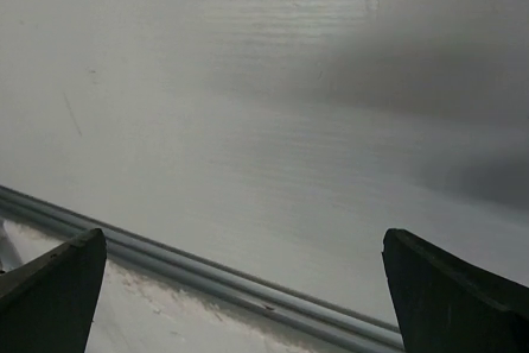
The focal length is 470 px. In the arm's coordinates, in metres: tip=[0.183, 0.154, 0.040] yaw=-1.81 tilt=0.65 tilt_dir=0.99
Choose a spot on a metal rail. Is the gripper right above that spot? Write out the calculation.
Metal rail: at (218, 283)
Going straight down, the gripper lands at: (321, 161)
Offset right in the image: about -0.060 m
Offset up in the image: about -0.118 m
Image right, in the arm's axes = (cos(yaw), sin(yaw)) = (cos(-1.81), sin(-1.81)) = (-0.237, -0.972)
Image up, in the arm's axes = (-sin(yaw), cos(yaw)) = (0.972, -0.237)
Move = offset right * image right + offset up * image up = -0.060 * (-0.237, -0.972) + (-0.118) * (0.972, -0.237) = (-0.100, 0.086) m
Goal = tip + move = (0.183, 0.154) + (-0.100, 0.086) = (0.083, 0.240) m
Distance to move = sqrt((-0.100)^2 + 0.086^2) = 0.132 m
Lined up (within 0.02 m)? 0.132 >= 0.02, so no
